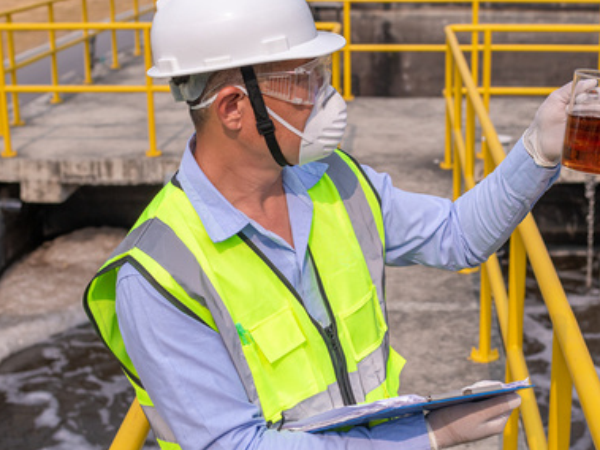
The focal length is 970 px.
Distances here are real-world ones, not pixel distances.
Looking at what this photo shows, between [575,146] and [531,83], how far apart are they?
51.0 feet

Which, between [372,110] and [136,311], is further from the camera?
[372,110]

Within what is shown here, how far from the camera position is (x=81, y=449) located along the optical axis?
21.9 feet

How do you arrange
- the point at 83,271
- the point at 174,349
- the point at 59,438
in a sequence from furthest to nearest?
1. the point at 83,271
2. the point at 59,438
3. the point at 174,349

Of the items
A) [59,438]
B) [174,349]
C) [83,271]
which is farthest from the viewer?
[83,271]

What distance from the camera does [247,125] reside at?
5.67ft

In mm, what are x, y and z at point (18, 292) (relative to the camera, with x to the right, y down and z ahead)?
(-2421, 582, 8648)

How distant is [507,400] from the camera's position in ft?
5.45

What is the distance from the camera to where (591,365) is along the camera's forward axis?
5.79ft

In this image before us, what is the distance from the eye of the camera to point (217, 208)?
5.47 feet

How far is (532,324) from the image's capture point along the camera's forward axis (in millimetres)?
8484

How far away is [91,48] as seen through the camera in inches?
524

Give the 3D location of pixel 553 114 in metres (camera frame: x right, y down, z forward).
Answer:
(0.51, -0.22, 1.91)

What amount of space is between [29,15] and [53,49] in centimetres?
1921

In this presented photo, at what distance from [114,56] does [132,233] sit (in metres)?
11.7

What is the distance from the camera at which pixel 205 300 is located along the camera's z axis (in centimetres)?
159

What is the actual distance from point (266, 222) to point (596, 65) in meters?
15.0

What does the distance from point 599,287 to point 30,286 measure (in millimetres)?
5184

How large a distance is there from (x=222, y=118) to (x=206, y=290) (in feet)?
1.06

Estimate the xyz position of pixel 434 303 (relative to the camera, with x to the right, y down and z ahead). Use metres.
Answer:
(0.68, 0.40, 4.87)

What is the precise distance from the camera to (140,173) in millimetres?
8521

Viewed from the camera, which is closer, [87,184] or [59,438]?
[59,438]
